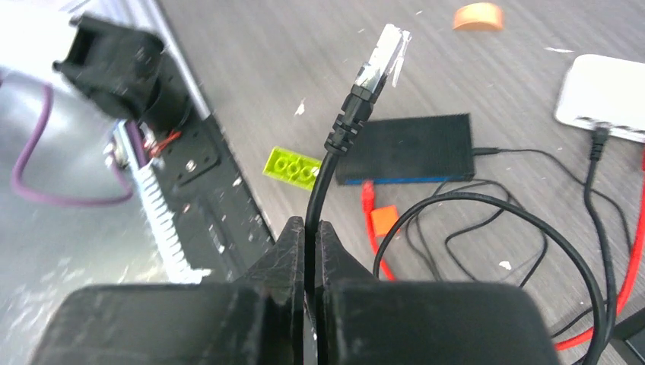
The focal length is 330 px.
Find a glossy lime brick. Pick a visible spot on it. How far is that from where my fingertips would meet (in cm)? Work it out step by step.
Where the fingertips would meet: pixel (311, 226), depth ≈ 14.9 cm
Glossy lime brick: pixel (292, 167), depth ≈ 36.8 cm
Ahead = object depth - fingertip depth = 36.8 - 14.9 = 21.9 cm
Right of the fingertips ≈ -2.6 cm
Down from the fingertips ≈ -3.9 cm
Distance = √(ahead² + right² + down²) = √(21.9² + (-2.6)² + (-3.9)²) = 22.4 cm
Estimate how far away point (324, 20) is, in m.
0.429
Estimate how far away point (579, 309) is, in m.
0.294
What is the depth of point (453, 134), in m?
0.330
